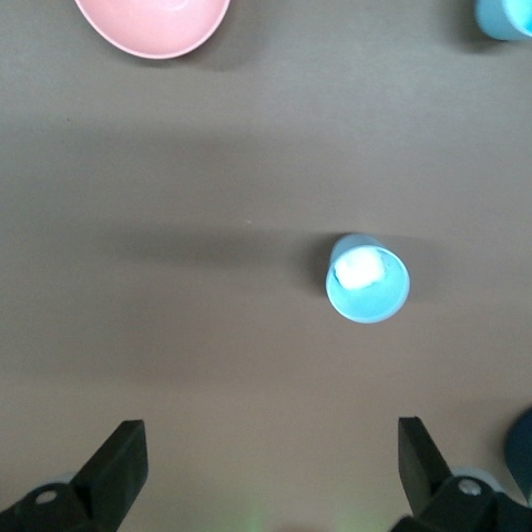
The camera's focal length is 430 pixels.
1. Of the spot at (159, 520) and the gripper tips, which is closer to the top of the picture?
The gripper tips.
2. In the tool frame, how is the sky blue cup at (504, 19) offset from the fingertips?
7.0 inches to the right, 9.4 inches up, 8.3 inches forward.
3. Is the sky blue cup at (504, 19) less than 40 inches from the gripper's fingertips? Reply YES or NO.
YES.
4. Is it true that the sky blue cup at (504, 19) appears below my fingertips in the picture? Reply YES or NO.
NO.
